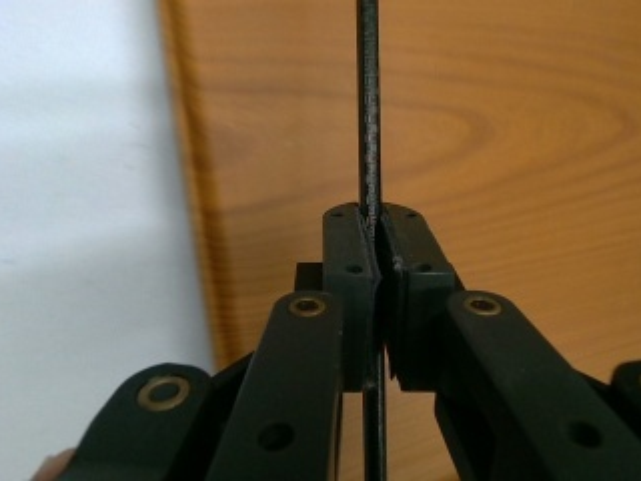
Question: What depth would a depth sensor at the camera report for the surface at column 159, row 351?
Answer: 4.8 inches

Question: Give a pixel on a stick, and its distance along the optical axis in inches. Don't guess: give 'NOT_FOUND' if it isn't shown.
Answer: column 369, row 111, 4.1 inches

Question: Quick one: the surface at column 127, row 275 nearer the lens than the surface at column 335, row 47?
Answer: yes

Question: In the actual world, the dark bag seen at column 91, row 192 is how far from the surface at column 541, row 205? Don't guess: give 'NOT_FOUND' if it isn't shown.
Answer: NOT_FOUND

